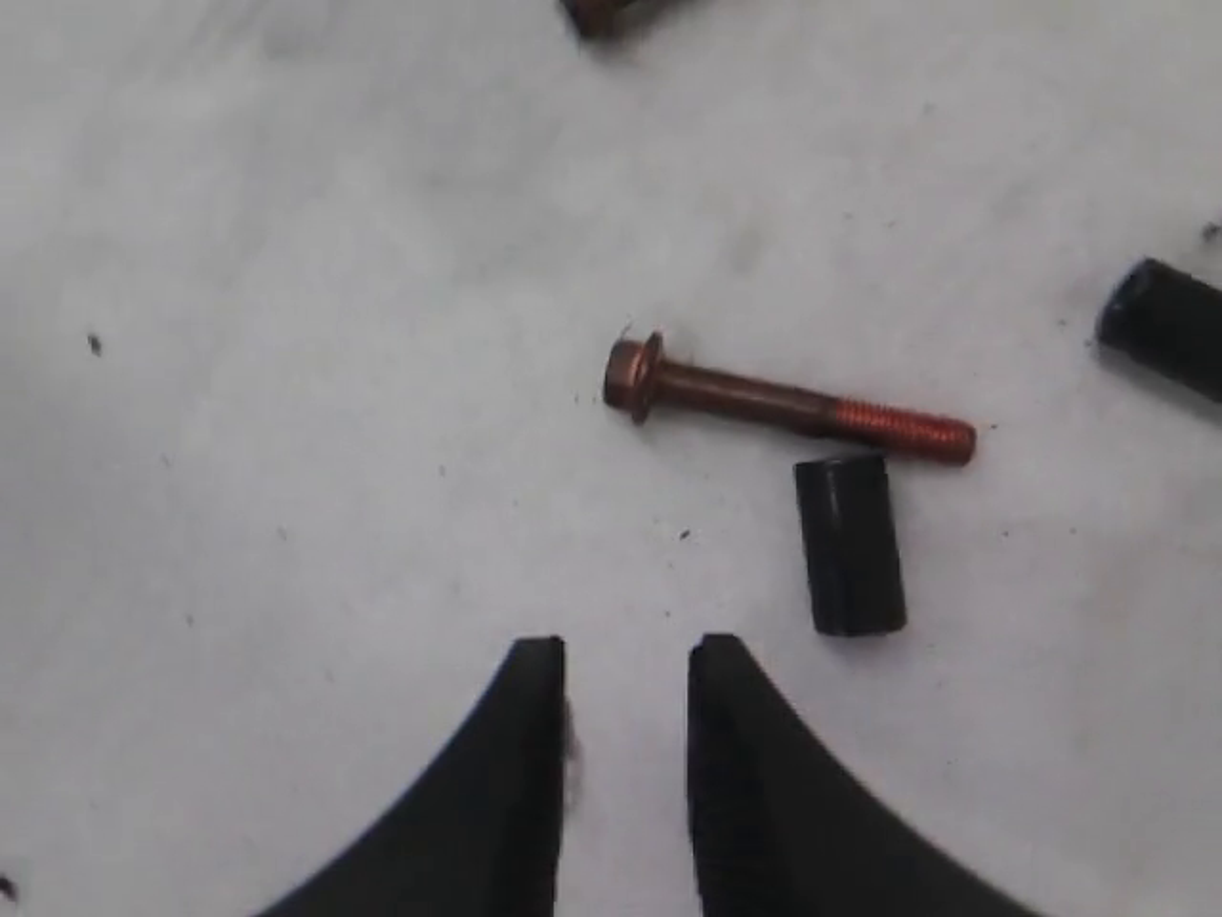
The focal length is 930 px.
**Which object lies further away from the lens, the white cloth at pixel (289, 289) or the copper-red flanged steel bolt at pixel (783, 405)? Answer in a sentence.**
The white cloth, it's more distant.

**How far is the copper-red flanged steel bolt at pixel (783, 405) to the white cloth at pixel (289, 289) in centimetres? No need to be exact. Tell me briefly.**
~12 centimetres

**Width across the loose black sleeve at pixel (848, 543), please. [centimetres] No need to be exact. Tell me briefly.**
Something like 2 centimetres.

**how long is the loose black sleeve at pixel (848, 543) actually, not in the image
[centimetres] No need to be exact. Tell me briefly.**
3 centimetres end to end.

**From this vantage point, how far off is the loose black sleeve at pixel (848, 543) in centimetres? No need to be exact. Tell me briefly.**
Depth: 18 centimetres.

